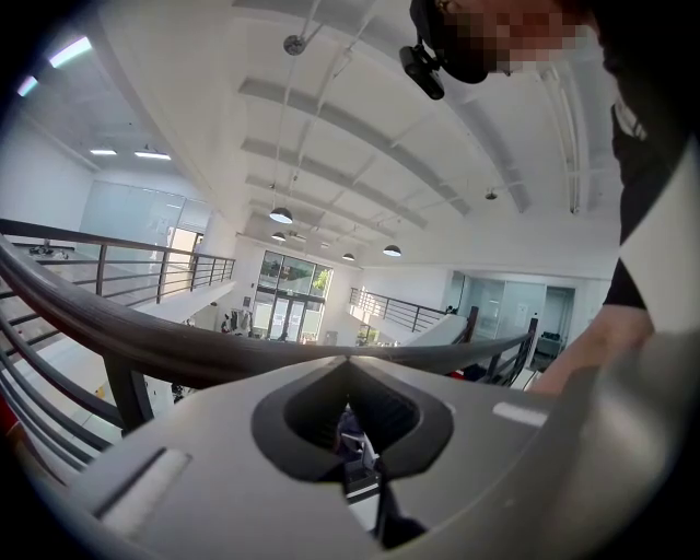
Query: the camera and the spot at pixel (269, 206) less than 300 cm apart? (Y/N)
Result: N
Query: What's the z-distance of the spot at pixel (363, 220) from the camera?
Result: ~543.3 cm
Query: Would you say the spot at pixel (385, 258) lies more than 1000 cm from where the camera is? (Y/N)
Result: N
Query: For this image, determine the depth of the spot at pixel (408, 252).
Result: ~531.6 cm
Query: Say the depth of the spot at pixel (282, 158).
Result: ~307.9 cm
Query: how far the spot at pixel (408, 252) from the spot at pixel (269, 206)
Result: ~530.5 cm
